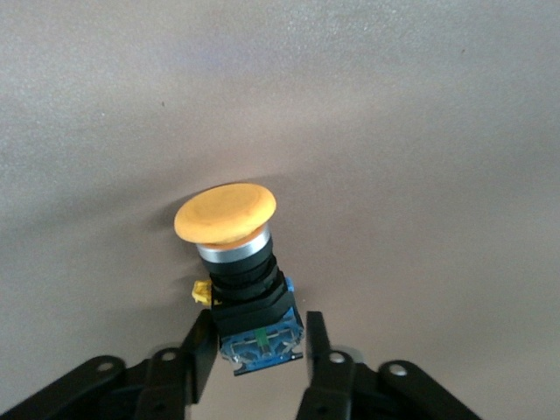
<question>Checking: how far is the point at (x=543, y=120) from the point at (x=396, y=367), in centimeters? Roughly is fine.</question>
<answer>13</answer>
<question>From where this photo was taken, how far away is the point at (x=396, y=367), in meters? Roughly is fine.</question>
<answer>0.11</answer>
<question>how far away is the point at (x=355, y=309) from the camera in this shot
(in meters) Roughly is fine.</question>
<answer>0.18</answer>
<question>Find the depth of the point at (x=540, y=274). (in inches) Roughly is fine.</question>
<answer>8</answer>
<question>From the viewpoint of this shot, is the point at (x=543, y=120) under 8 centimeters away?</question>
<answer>no</answer>
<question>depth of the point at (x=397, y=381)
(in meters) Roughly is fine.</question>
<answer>0.10</answer>
